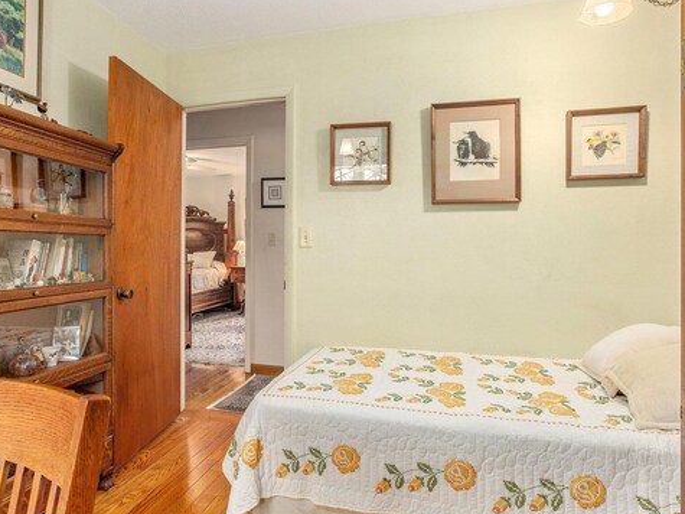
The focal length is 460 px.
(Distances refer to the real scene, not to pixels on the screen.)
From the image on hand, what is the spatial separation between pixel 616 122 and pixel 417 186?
1.03m

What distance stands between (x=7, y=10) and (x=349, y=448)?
89.5 inches

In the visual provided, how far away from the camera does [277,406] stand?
1.69 metres

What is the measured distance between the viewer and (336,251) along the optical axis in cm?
275

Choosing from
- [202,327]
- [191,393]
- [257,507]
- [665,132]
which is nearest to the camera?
[257,507]

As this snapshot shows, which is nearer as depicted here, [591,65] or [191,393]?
[591,65]

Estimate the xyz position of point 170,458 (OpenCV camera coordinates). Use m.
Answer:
(-0.90, 1.05, 2.33)

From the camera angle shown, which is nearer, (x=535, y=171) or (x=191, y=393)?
(x=535, y=171)

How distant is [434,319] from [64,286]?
6.14ft

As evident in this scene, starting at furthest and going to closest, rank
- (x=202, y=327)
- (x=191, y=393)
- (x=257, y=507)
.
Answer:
(x=202, y=327)
(x=191, y=393)
(x=257, y=507)

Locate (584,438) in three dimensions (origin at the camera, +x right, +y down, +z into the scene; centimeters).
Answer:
(76, 57, 148)

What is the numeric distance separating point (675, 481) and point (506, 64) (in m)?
2.04

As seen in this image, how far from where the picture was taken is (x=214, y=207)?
7788mm

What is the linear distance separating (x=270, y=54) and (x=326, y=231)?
3.83ft

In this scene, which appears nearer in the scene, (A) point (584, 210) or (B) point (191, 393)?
(A) point (584, 210)

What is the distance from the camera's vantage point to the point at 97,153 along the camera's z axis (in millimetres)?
1978

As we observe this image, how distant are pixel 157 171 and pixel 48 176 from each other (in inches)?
30.4

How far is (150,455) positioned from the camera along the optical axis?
235 centimetres

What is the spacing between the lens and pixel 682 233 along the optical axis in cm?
97

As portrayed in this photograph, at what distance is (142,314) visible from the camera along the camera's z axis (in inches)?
94.3

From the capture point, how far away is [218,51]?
2.89 meters

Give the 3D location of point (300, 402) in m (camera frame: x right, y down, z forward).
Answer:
(-0.16, 0.54, 1.70)

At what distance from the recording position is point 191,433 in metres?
2.64
